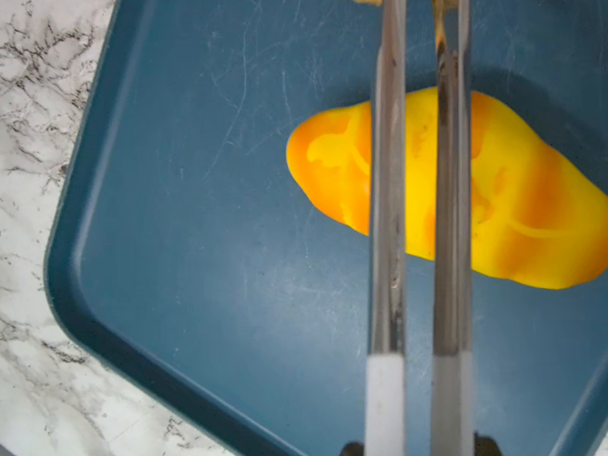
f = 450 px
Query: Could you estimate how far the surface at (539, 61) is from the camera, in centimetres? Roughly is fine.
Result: 16
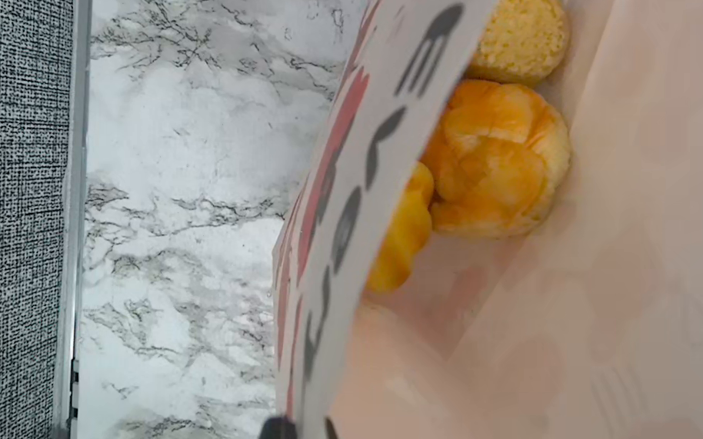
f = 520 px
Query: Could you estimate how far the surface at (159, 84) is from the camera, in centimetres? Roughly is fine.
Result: 36
